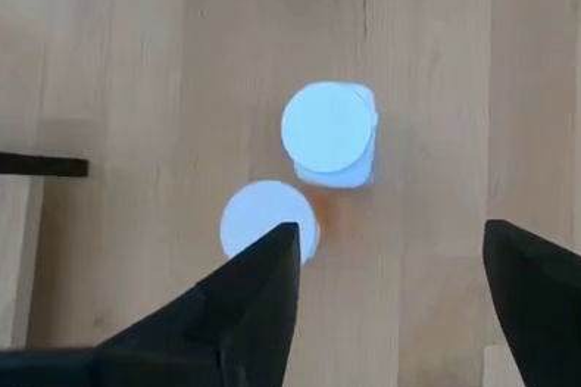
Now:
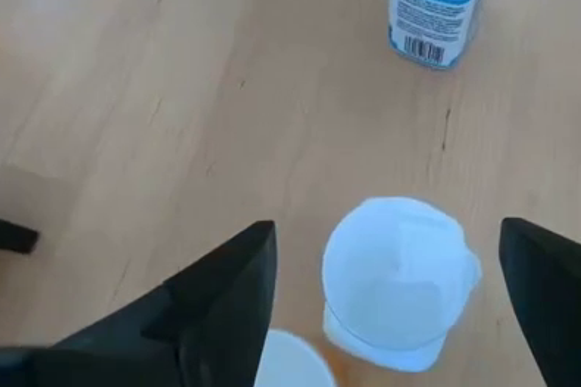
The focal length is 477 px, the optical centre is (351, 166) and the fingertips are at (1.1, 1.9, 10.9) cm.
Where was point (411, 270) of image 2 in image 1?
[335, 128]
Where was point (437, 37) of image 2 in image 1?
out of view
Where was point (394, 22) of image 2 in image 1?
out of view
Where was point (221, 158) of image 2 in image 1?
[201, 78]
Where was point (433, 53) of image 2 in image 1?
out of view
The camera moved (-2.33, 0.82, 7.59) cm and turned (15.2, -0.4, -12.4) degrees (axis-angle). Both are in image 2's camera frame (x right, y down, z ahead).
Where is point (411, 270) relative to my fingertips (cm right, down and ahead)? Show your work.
In image 1: (335, 128)
Lens distortion: small
Corrected for the turn = (335, 128) rotated by (-15.2, 0.4, 12.4) degrees = (333, 252)
Shift in x = 333 − 411 = -78 px
Pixels from centre = 333 − 351 = -18 px
Depth = (focal length × move right − pixels from centre × move ahead) ÷ shift = (477 × (-2.33) − (-18) × 7.59) ÷ (-78) = (-1111.41 − (-136.62)) ÷ (-78) = -974.79 ÷ (-78) = 12.5 cm
Right of the camera = (x − centre x) × depth ÷ focal length = (411 − 351) × 12.5 ÷ 477 = 1.6 cm
Down from the camera = (y − centre y) × depth ÷ focal length = (270 − 166) × 12.5 ÷ 477 = 2.7 cm
Offset = (right, down, depth) − fingertips = (1.6, 2.7, 12.5) − (1.1, 1.9, 10.9) = (0.5, 0.8, 1.6) cm
Between the fingers? maybe
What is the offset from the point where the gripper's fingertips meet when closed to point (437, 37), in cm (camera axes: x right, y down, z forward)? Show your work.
In image 1: out of view, so can't triangulate
Depth by eye ≈ 20.9 cm
Right of the camera = (x − centre x) × depth ÷ focal length = (437 − 351) × 20.9 ÷ 477 = 3.8 cm
Down from the camera = (y − centre y) × depth ÷ focal length = (37 − 166) × 20.9 ÷ 477 = -5.7 cm
Offset = (right, down, depth) − fingertips = (3.8, -5.7, 20.9) − (1.1, 1.9, 10.9) = (2.7, -7.6, 10.0) cm
Between the fingers? no
